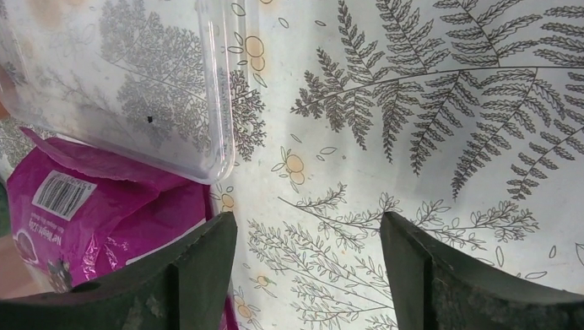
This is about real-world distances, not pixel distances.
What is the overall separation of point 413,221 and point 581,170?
0.066 m

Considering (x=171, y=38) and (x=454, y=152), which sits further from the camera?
(x=171, y=38)

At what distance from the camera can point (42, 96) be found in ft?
1.002

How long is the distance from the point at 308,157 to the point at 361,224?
42 mm

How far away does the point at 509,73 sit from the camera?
0.122 meters

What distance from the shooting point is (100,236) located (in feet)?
0.598

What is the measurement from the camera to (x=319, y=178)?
183 mm

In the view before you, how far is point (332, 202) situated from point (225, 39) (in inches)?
3.83

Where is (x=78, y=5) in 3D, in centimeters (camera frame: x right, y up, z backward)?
(-13.3, 10.0, -23.6)

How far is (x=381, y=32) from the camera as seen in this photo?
141 millimetres

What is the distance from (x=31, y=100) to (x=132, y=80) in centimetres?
14.5

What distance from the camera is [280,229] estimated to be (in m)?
0.212

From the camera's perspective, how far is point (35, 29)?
0.274 m

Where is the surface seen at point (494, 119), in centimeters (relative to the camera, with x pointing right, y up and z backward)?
(7.4, 1.7, -13.0)

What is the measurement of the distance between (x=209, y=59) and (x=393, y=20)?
99 millimetres

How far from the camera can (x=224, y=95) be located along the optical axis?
0.647 ft

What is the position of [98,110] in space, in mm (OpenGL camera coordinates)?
(-139, 39, -268)

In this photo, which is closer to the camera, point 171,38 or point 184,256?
point 184,256

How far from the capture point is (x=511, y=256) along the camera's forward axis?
0.471ft

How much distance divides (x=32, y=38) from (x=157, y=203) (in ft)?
0.597

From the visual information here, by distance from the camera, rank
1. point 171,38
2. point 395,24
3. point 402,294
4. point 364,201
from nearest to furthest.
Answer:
point 402,294, point 395,24, point 364,201, point 171,38

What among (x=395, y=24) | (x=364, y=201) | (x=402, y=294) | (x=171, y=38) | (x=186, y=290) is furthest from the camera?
(x=171, y=38)

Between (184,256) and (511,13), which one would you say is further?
(511,13)
